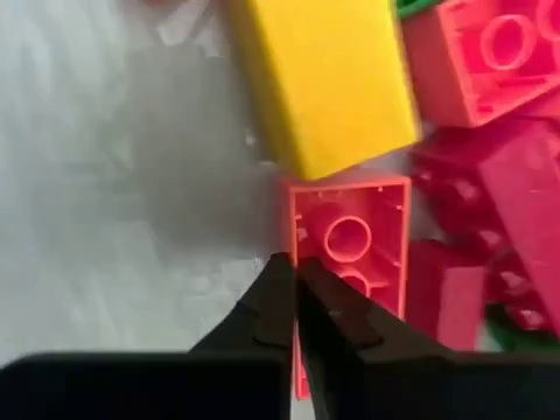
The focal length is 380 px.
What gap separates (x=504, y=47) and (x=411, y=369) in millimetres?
89

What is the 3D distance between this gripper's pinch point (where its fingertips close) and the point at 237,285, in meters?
0.022

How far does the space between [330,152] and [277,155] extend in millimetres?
23

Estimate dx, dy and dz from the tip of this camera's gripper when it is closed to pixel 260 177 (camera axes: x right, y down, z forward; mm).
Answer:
(-8, -28, 5)

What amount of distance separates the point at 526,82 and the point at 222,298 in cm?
10.4

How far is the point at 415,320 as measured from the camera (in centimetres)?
12.2

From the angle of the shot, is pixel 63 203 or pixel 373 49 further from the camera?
pixel 63 203

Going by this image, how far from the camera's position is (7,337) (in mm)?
110

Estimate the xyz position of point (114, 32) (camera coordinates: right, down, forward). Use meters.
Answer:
(-0.043, -0.047, 0.096)

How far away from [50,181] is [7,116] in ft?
0.066

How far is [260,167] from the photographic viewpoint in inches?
4.50

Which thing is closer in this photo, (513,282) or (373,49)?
(373,49)

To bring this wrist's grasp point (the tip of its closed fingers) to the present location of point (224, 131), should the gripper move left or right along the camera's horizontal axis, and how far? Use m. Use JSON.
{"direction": "left", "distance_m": 0.018}

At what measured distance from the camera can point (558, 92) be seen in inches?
4.03

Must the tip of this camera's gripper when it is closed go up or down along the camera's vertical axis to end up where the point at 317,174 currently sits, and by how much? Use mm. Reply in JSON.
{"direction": "up", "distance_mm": 26}

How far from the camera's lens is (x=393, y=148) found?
91 mm

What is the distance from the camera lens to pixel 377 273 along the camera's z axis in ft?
0.357

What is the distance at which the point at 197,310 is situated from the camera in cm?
12.2

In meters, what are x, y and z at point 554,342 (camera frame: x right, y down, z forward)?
(0.082, 0.040, 0.119)

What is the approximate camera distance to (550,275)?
0.107 meters

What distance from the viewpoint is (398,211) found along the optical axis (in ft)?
0.336

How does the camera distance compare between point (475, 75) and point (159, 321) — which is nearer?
point (475, 75)

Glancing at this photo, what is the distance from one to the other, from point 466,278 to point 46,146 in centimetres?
12.3

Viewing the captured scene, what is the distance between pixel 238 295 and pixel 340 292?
50 millimetres

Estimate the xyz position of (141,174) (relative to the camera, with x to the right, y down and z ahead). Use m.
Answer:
(-0.040, -0.010, 0.107)
